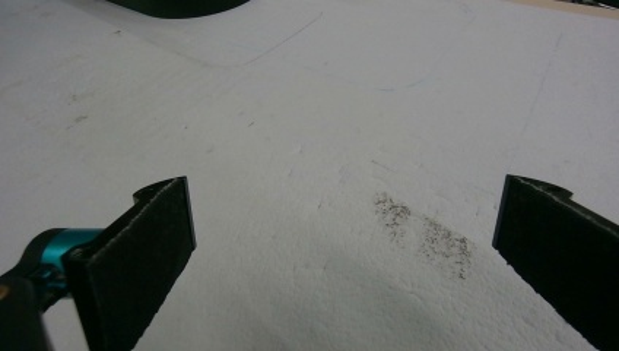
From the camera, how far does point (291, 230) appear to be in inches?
6.12

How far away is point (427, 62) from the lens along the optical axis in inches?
9.79

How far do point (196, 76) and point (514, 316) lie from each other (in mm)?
252

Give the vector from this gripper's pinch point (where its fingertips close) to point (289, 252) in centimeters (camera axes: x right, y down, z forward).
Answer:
(-1.8, 2.9, 3.5)

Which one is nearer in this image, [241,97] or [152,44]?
[241,97]

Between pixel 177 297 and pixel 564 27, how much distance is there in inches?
14.32

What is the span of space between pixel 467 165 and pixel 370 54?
5.19 inches

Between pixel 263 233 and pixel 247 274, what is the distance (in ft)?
0.070

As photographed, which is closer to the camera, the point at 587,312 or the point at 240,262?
the point at 587,312

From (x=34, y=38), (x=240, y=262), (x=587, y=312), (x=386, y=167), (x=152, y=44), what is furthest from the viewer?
(x=34, y=38)

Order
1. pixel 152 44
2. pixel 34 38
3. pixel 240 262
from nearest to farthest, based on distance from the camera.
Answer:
pixel 240 262, pixel 152 44, pixel 34 38

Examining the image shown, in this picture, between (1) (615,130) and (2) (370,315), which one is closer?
(2) (370,315)

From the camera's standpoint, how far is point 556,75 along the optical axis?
0.230 metres

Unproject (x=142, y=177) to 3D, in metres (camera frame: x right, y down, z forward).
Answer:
(-0.096, 0.002, 0.183)

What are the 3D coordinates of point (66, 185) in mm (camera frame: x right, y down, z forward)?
(-141, 6, 183)

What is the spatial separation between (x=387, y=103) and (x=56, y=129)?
230 millimetres

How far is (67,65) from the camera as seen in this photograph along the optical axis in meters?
0.280

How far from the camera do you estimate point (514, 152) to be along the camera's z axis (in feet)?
0.596

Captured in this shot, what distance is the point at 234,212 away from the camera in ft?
0.538

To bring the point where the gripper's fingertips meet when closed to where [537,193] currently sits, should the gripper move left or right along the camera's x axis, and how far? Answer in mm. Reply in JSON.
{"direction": "right", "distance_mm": 48}

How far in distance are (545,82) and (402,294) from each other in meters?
0.196

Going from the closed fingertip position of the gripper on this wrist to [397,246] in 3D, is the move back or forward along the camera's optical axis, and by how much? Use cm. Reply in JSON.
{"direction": "forward", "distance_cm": 3.5}

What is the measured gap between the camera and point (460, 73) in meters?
0.236

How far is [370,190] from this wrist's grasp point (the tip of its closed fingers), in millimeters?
61

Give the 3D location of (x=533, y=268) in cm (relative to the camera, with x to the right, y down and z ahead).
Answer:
(5.8, 2.4, 8.1)

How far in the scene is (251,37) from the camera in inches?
11.57

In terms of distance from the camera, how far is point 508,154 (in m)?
0.181
